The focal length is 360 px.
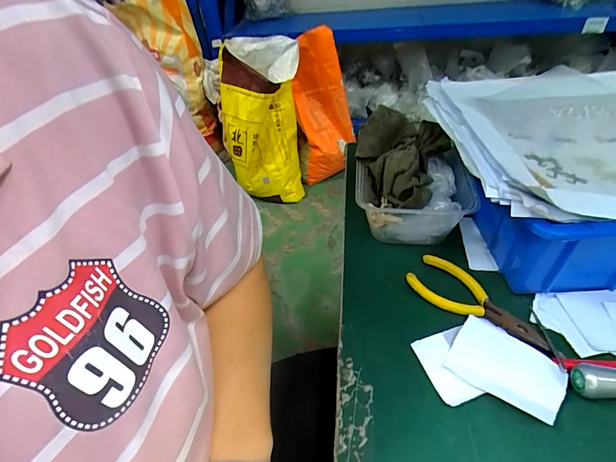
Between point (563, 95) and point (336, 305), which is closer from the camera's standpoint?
point (563, 95)

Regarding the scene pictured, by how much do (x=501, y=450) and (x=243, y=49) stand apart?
72.40 inches

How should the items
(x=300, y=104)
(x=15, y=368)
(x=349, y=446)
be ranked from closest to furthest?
(x=15, y=368)
(x=349, y=446)
(x=300, y=104)

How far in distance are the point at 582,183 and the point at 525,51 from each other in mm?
1787

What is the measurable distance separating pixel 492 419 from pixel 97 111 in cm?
29.4

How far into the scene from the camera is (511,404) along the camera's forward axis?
9.65 inches

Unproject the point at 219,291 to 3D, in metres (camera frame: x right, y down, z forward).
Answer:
(-0.064, 0.044, 0.259)

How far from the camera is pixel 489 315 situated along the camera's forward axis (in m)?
0.298

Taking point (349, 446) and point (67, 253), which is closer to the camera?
point (67, 253)

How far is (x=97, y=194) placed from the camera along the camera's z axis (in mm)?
151

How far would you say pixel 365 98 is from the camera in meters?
2.258

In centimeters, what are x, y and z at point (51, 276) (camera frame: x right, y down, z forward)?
(-9.6, 1.7, 13.3)

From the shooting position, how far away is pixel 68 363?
0.451 ft

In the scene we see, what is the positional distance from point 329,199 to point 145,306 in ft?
5.193

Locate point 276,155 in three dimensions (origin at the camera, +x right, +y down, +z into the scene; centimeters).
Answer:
(-14.9, -36.1, 170.9)

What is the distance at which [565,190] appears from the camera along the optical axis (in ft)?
0.835

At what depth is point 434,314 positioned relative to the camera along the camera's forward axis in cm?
30.8

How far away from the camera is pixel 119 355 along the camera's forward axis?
0.507ft

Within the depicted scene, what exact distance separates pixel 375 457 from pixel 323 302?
3.174 ft

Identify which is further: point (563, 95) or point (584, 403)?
point (563, 95)

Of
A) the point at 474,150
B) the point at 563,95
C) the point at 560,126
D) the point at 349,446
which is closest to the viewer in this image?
the point at 349,446

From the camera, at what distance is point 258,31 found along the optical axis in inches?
86.89

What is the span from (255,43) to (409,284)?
1715 mm
